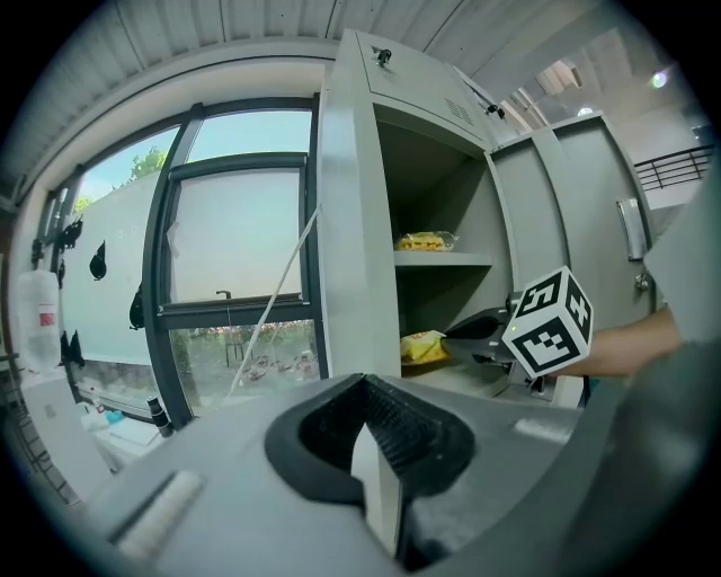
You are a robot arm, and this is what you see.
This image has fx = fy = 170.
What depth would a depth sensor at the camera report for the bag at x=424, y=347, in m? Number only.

0.232

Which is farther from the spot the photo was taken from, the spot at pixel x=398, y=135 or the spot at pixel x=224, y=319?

spot at pixel x=224, y=319

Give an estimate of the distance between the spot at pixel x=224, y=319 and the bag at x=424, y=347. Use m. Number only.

0.840

